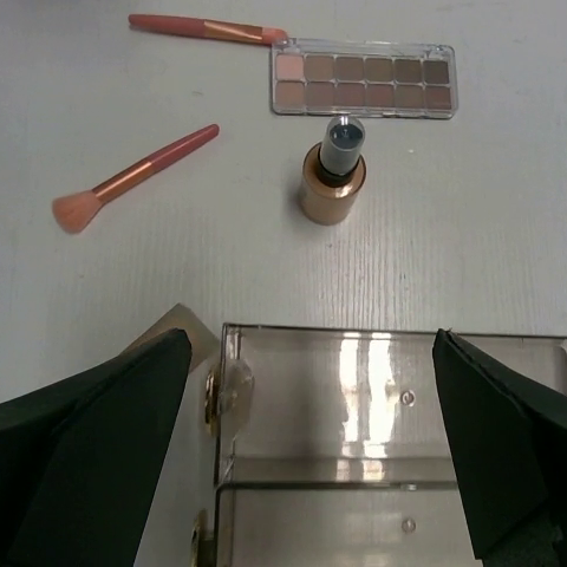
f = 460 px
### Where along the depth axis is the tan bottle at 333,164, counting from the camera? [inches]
9.3

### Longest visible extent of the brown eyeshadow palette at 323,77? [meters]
0.131

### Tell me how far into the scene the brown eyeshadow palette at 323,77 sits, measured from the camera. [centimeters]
32.2

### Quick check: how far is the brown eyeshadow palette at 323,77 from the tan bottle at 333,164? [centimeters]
12.1

